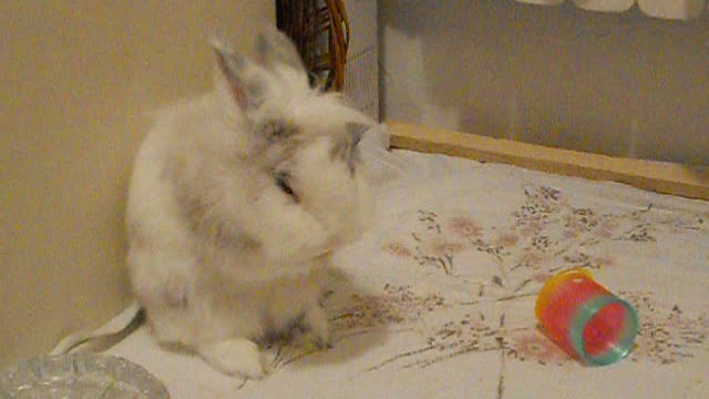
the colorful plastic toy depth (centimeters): 103.6
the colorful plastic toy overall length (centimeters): 8.4
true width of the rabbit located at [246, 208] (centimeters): 16.7
